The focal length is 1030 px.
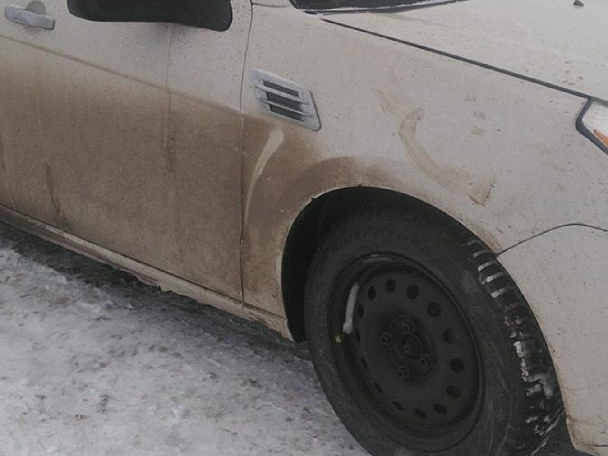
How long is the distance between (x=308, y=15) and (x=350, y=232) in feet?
1.78

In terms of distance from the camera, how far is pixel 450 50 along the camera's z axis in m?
2.25

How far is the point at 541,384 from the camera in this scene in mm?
2215

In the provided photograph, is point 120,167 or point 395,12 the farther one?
point 120,167

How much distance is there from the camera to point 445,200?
7.16 feet

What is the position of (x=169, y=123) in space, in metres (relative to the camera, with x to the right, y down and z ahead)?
(-0.36, -0.28, 2.79)

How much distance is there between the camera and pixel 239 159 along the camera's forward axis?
8.65ft

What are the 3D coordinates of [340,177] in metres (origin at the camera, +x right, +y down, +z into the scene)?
(0.09, -0.12, 2.39)

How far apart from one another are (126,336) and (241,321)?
0.38 meters

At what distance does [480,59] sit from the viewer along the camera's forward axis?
2198 millimetres

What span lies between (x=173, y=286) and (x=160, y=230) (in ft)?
0.59

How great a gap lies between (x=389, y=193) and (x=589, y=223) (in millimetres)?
507

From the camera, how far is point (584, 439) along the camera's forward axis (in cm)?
220

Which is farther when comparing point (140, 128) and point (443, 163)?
point (140, 128)

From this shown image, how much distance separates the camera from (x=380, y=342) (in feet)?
8.25

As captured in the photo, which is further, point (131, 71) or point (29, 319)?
point (29, 319)

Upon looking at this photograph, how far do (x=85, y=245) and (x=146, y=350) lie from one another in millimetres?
382

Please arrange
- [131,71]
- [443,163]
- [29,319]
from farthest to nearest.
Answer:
[29,319], [131,71], [443,163]

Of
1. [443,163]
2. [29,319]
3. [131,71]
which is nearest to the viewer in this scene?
[443,163]

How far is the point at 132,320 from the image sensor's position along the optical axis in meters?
3.47

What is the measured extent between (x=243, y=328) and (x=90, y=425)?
69 centimetres

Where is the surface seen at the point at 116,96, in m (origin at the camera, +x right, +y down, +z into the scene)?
(-0.53, -0.37, 2.92)

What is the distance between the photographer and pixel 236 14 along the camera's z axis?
2.61 m
